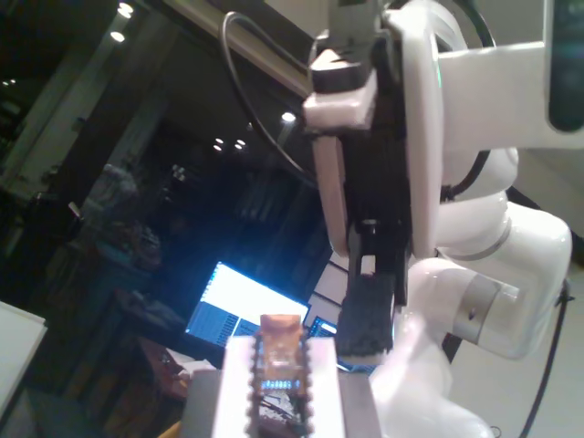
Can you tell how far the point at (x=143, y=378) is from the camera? About 2.45 m.
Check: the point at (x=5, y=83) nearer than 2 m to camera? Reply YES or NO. NO
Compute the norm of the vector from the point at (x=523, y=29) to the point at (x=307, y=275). Best guess: 1.59 m.
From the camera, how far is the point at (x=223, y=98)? Around 2.97 m.
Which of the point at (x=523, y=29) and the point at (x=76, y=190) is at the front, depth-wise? That would be the point at (x=523, y=29).
